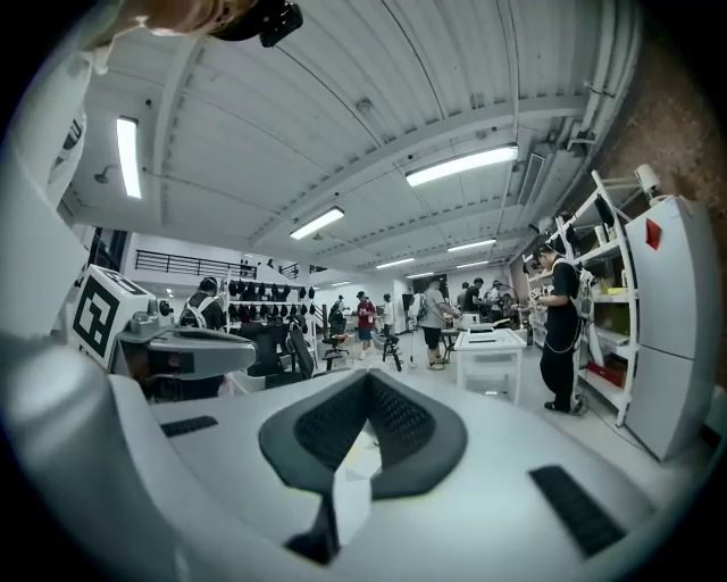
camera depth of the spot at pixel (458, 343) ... 1.4 m
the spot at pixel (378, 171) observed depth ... 2.0 m
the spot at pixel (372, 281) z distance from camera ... 4.8 m
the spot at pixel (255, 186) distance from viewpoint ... 1.9 m
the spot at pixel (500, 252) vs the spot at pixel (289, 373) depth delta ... 2.4 m
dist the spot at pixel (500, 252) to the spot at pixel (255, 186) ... 5.9 m
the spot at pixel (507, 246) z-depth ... 4.1 m
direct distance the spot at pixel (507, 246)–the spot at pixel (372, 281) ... 4.1 m
